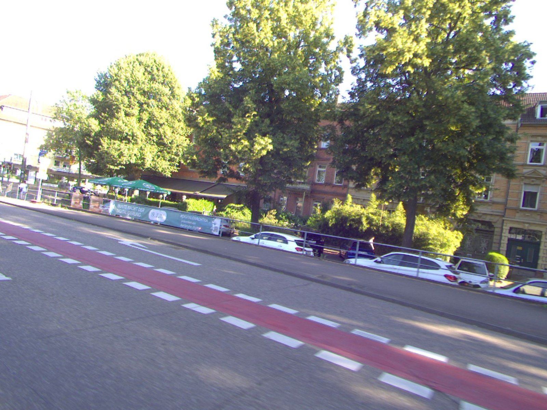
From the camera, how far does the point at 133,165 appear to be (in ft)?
133

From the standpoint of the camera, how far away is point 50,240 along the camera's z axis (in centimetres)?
934

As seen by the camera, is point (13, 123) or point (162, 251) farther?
point (13, 123)

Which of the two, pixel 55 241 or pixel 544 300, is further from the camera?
pixel 544 300

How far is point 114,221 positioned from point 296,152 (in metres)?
11.1

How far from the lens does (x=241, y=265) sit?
30.8ft

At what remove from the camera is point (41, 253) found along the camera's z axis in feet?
24.7

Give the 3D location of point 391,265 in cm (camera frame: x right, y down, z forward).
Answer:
(444, 220, 1246)

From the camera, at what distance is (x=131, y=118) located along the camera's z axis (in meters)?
38.1

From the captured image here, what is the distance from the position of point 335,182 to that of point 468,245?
1351 cm

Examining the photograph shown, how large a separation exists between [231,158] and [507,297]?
1378 centimetres

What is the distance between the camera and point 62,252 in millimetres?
7851

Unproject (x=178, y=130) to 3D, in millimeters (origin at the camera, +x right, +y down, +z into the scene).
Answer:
(-11725, -8893, 42758)

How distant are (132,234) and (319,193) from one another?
24877 millimetres

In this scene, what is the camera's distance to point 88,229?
13.1 meters

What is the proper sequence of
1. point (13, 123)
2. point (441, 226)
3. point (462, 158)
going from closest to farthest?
point (462, 158) < point (441, 226) < point (13, 123)

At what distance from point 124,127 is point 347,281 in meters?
35.2

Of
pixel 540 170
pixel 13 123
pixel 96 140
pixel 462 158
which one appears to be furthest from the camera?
pixel 13 123

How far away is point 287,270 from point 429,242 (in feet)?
57.3

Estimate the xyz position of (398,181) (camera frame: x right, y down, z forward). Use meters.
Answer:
(5.85, -1.07, 15.63)

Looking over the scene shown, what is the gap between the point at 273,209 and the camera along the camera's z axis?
3846 centimetres

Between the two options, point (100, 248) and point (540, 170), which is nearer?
point (100, 248)

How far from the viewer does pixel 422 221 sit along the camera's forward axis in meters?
30.0
